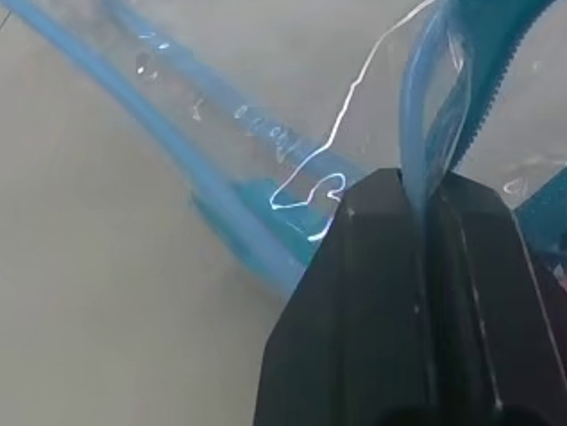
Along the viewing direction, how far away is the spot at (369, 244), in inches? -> That's 2.8 in.
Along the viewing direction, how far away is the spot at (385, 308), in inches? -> That's 2.5 in.
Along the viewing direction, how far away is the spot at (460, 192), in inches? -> That's 3.1 in.
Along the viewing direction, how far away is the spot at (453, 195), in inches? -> That's 3.1 in.
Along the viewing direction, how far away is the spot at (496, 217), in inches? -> That's 2.9 in.
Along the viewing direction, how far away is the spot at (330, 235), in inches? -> That's 3.0 in.
